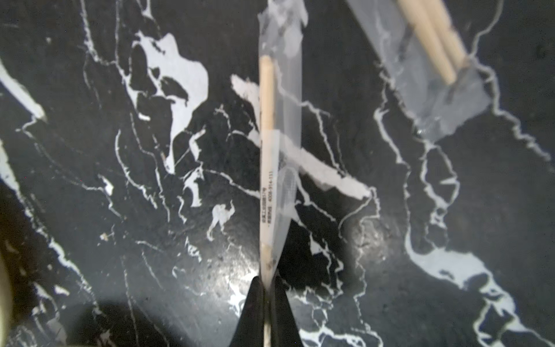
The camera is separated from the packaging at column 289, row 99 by 8.0 cm.
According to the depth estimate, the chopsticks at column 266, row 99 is 8.0 cm from the camera.
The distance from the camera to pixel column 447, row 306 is 8.7 cm.
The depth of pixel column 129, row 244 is 11.1 cm.
